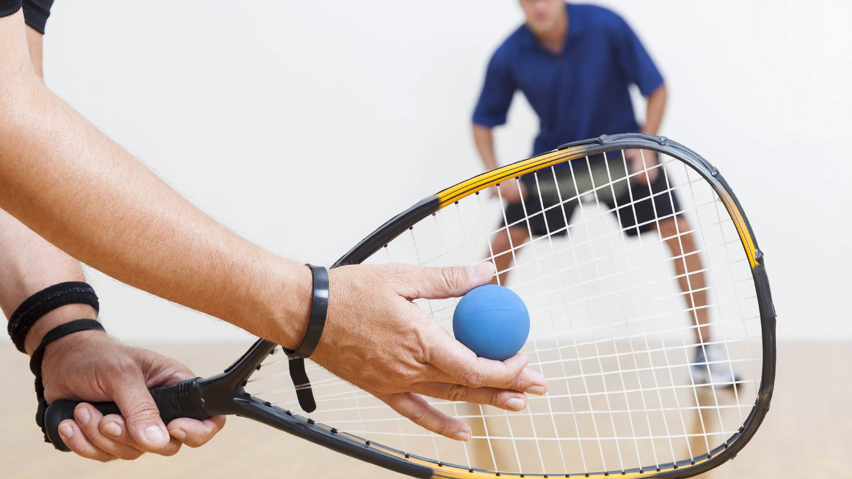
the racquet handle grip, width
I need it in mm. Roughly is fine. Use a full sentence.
Width-wise, the racquet handle grip comes in at 27 mm.

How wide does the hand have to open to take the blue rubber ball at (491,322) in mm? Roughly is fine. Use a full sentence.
The real width of the blue rubber ball at (491,322) is roughly 57 mm.

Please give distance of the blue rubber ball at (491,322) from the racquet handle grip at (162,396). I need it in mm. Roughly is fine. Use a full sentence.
The distance from the blue rubber ball at (491,322) to the racquet handle grip at (162,396) is 263 mm.

